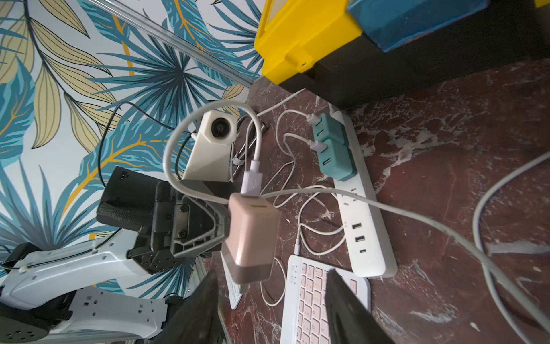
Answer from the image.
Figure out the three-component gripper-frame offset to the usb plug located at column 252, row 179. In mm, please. 15 millimeters left / 11 millimeters up / 73 millimeters forward
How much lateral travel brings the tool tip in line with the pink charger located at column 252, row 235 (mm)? 12 millimeters left
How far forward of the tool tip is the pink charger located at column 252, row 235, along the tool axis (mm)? 29 millimeters
